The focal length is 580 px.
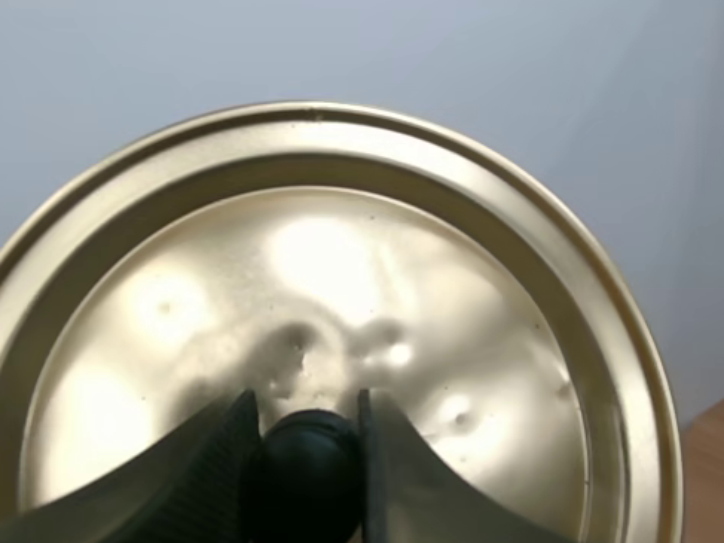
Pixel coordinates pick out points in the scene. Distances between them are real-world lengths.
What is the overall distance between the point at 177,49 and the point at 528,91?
0.303 metres

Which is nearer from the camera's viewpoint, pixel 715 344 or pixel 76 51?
pixel 76 51

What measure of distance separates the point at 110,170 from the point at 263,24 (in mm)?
284

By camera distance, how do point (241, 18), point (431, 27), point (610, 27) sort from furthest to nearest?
point (610, 27), point (431, 27), point (241, 18)

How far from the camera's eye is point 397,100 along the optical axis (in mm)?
459

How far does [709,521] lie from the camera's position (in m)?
0.626

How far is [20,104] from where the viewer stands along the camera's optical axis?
34.9cm

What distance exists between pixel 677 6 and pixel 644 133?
127mm

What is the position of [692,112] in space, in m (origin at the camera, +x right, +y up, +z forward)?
(0.360, 0.174, 0.620)

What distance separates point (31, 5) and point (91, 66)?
44 mm

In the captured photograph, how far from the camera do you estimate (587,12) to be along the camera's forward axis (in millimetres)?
524

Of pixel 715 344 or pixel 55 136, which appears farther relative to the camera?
pixel 715 344

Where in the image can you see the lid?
(332, 287)

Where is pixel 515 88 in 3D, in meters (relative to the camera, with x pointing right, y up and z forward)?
(0.135, 0.162, 0.507)

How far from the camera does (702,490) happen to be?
0.662m

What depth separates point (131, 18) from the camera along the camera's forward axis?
0.363 metres

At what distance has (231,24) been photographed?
39.1 cm

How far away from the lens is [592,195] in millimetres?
577
